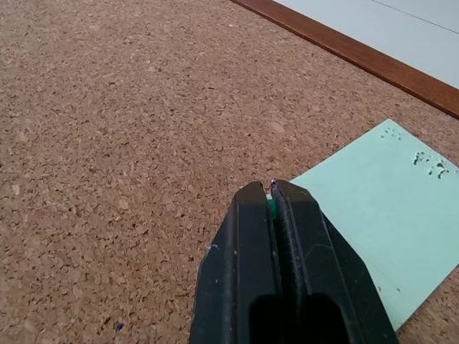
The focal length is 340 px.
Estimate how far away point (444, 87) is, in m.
0.149
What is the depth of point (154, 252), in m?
0.094
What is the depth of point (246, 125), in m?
0.131
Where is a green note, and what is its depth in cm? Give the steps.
Position in the image: (412, 213)
Edges: (362, 136), (453, 267)
Apparent span = sqrt((453 - 362)**2 + (267 - 136)**2) = 160 px
Real span ~ 5.3 cm
Distance = focal length * real span / apparent span = 340 * 5.3 / 160 = 11.3 cm
